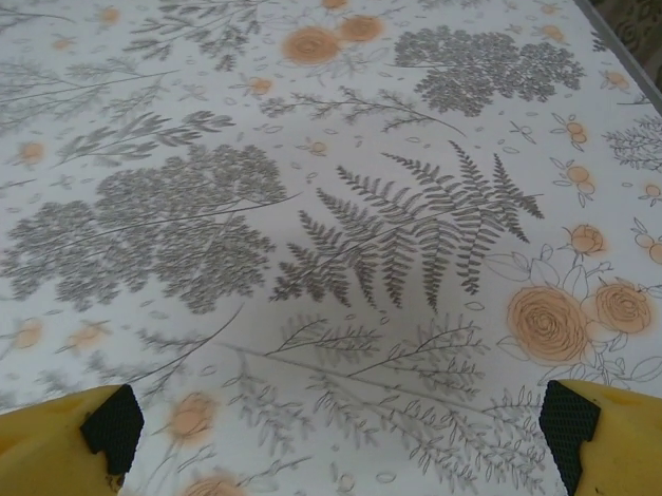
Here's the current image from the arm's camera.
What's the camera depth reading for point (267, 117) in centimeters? 26.5
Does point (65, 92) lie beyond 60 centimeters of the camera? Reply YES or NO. NO
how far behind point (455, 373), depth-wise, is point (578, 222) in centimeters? 3.6
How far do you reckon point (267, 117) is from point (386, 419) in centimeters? 19.1
